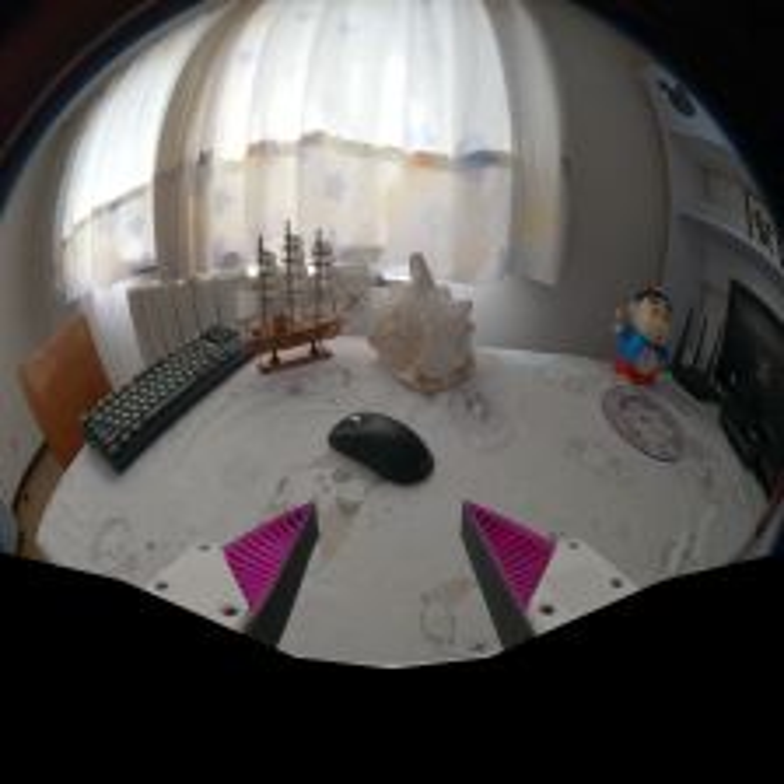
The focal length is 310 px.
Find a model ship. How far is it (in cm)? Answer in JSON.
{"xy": [299, 295], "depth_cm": 44.1}
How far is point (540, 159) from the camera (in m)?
0.525
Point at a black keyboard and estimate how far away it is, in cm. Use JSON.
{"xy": [166, 393], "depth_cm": 34.7}
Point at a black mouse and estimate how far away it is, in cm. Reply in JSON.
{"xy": [383, 446], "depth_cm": 31.9}
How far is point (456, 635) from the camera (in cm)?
17.5
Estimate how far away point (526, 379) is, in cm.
51.9
